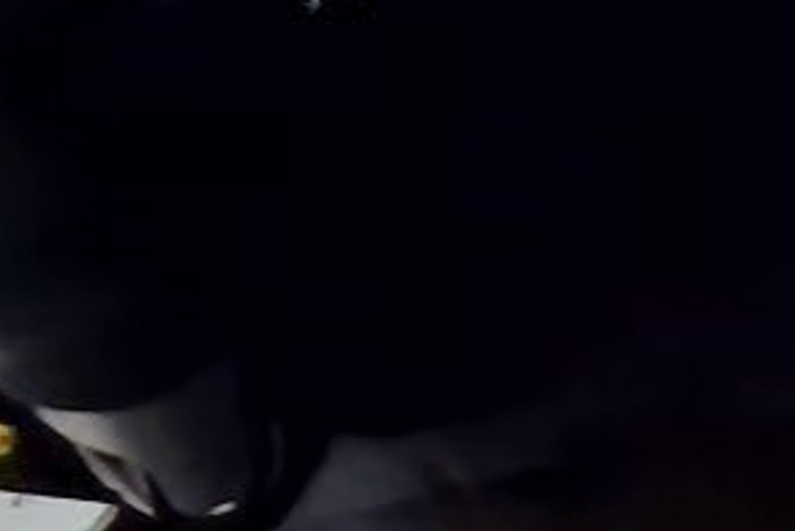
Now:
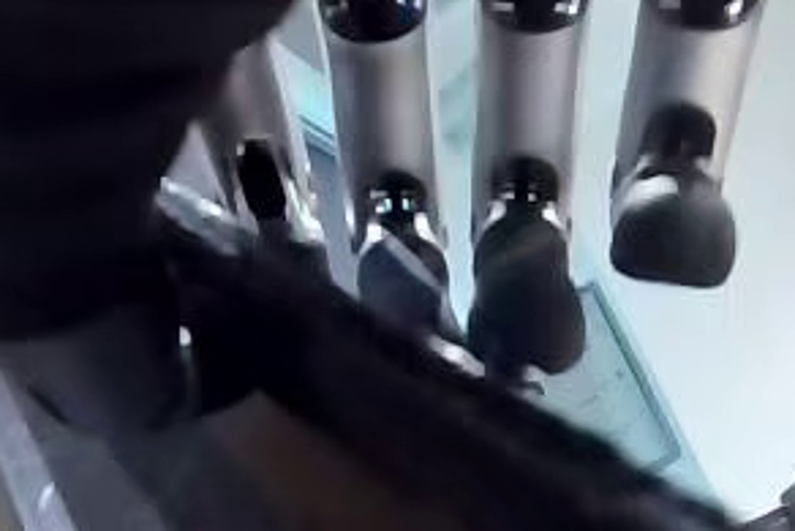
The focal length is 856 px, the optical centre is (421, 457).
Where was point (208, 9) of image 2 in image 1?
on the gripper
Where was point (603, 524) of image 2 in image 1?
on the gripper
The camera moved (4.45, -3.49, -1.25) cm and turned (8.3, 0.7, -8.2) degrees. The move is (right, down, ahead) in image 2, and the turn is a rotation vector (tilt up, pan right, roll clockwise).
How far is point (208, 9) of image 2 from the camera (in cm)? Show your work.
Match in image 1: it moves with the camera, so can't triangulate
Depth ≈ 9.3 cm
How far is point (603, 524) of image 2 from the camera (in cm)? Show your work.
Match in image 1: it moves with the camera, so can't triangulate
Depth ≈ 7.0 cm
